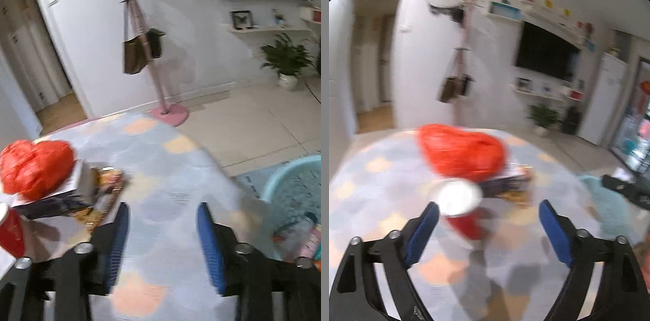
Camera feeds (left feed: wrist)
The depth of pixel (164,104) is 169.7 cm.
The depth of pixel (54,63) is 285.0 cm.
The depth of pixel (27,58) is 245.8 cm.
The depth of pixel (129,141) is 34.5 cm.
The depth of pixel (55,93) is 299.8 cm.
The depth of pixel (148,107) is 190.0 cm.
